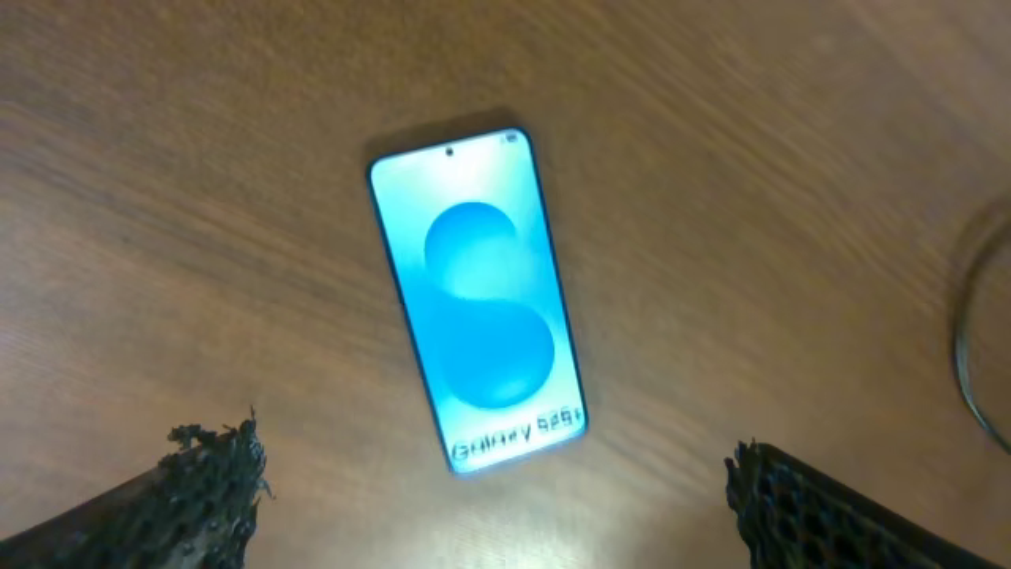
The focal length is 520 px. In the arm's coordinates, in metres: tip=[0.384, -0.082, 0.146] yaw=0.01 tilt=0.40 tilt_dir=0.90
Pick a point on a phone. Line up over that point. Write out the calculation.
Phone: at (458, 199)
Going straight down, the gripper lands at: (423, 310)
Gap right in the image ~ 0.017 m
Gap up in the image ~ 0.051 m
Image right, in the arm's axes = (cos(yaw), sin(yaw)) = (cos(0.01), sin(0.01)) = (1.000, 0.010)
Image up, in the arm's axes = (-sin(yaw), cos(yaw)) = (-0.010, 1.000)
Move = gap right * image right + gap up * image up = 0.017 * (1.000, 0.010) + 0.051 * (-0.010, 1.000) = (0.016, 0.051) m
Target = tip + move = (0.384, -0.082) + (0.016, 0.051) = (0.400, -0.031) m
Length of the move = sqrt(0.016**2 + 0.051**2) = 0.053 m
Already lined up (within 0.02 m)? 0.053 >= 0.02, so no
